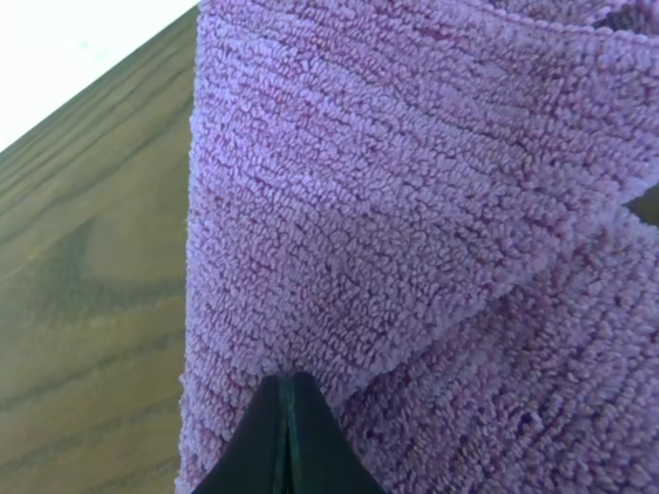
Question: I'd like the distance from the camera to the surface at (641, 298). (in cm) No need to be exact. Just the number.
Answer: 9

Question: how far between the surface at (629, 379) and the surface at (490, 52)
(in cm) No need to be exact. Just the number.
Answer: 7

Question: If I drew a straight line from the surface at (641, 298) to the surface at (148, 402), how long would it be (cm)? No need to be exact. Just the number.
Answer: 12

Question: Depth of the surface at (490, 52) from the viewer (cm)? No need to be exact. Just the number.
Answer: 9

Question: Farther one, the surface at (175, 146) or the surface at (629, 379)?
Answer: surface at (175, 146)

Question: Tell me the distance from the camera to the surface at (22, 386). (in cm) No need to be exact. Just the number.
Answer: 14

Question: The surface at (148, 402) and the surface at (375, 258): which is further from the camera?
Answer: surface at (148, 402)

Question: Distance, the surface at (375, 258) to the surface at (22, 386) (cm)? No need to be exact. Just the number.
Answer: 13

